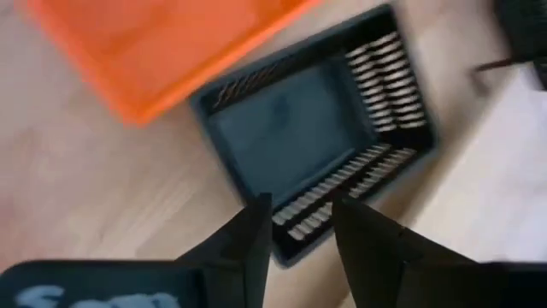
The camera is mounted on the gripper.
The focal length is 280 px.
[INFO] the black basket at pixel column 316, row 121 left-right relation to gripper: right
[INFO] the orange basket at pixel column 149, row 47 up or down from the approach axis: up
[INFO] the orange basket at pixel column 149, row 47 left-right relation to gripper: left
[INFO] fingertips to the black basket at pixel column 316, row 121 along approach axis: 11.8 centimeters
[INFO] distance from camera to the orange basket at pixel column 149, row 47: 16.5 centimeters
